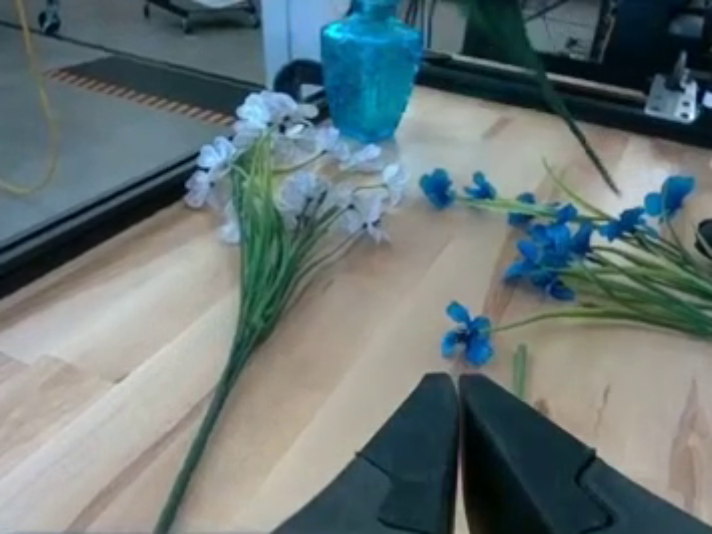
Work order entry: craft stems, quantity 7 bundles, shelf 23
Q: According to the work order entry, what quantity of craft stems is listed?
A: 7 bundles
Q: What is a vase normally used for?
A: holding flowers
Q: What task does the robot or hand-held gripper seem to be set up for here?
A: arranging flowers
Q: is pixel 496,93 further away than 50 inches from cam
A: No.
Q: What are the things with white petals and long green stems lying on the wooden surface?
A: artificial-looking flowers
